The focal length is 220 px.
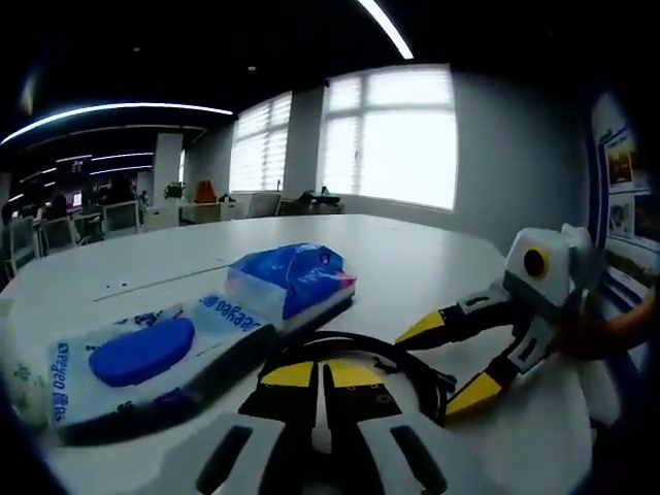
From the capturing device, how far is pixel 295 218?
46.66 inches

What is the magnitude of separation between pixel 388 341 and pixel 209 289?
244 millimetres

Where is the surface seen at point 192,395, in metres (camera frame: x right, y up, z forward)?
(-0.086, -0.086, 0.101)

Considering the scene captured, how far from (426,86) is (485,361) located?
107.07 inches

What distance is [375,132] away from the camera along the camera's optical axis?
2186 mm

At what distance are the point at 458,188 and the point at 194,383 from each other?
2.297m

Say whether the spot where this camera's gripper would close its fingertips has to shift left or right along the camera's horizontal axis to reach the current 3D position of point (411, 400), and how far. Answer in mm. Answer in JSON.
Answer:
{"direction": "right", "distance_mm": 62}

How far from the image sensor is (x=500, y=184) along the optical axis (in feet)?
4.855

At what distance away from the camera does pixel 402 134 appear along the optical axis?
6.594ft

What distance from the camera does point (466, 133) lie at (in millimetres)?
1565

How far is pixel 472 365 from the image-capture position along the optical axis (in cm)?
16.0

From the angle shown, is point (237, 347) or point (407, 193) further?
point (407, 193)

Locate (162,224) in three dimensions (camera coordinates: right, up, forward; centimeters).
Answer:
(-205.4, 46.0, 214.3)

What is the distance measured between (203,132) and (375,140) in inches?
185.86

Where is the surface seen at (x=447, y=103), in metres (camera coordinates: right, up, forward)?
(1.278, 1.670, 1.597)

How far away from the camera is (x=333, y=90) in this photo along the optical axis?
7.759 feet

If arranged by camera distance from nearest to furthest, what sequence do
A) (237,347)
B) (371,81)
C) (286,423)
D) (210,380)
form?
(286,423)
(210,380)
(237,347)
(371,81)

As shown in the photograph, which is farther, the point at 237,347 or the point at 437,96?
the point at 437,96

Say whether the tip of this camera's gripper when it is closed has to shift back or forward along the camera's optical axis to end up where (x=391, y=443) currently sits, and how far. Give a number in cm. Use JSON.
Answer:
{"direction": "back", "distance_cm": 7.8}

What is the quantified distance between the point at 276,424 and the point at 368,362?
130 millimetres

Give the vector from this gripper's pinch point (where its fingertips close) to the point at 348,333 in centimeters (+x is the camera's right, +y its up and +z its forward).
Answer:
(2.1, -1.3, 6.0)

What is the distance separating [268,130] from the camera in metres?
3.185

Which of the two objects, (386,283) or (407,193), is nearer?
(386,283)

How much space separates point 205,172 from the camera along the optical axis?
14.538 ft

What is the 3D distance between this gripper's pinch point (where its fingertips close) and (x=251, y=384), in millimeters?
70

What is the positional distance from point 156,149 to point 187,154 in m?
1.636

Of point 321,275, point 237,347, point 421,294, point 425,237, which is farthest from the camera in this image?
point 425,237
